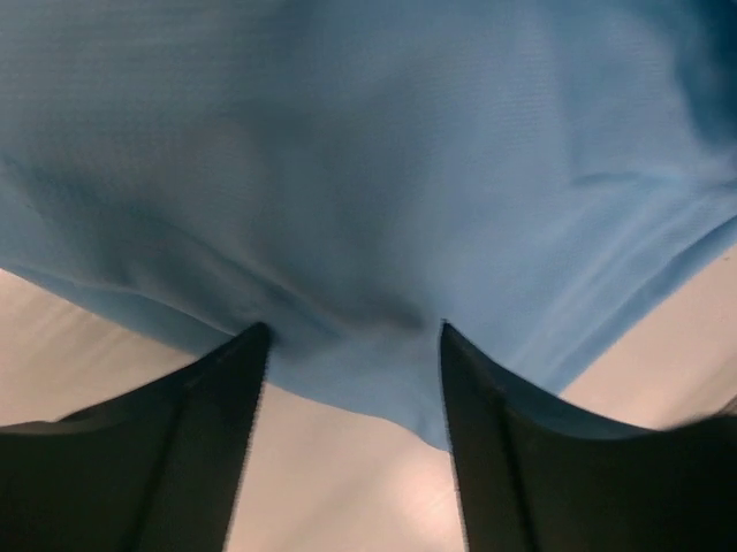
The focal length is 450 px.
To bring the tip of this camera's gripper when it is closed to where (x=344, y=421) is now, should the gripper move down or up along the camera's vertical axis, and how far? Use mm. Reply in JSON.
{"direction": "down", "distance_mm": 43}

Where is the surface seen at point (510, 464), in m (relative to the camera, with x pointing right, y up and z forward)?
(0.022, -0.029, 0.070)

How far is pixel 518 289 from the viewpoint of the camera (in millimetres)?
191

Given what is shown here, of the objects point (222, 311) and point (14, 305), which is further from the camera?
point (222, 311)

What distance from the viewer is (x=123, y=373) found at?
5.39 inches

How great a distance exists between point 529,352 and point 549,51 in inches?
5.33

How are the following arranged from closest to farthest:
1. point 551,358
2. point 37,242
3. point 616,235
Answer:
point 37,242 → point 616,235 → point 551,358

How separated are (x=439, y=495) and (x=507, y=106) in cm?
20.7

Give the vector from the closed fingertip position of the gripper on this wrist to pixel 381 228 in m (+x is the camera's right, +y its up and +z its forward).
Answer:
(0.010, 0.034, 0.002)

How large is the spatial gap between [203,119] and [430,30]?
0.219 ft

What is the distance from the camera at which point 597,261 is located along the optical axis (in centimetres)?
20.7

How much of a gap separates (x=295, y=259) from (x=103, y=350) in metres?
0.062

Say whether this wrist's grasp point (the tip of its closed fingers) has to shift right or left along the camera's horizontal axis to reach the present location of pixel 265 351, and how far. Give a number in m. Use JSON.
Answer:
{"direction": "left", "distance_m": 0.026}

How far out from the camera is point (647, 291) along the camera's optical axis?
0.240 metres

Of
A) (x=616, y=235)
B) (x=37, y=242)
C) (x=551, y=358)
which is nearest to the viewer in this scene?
(x=37, y=242)

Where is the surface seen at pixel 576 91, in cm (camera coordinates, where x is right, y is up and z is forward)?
(7.2, 6.6, 15.6)

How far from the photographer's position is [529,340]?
21.5 centimetres

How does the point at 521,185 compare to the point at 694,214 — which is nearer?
the point at 521,185

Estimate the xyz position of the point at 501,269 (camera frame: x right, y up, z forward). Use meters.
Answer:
(0.053, 0.004, 0.181)

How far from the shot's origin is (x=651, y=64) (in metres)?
0.164

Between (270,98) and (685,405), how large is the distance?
1.269 ft

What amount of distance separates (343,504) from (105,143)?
0.187 meters

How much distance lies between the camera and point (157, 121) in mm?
109

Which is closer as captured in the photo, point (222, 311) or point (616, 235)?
point (222, 311)

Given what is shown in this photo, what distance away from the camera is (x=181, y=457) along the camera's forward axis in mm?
80

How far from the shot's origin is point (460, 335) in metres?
0.130

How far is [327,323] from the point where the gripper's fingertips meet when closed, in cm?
1.3
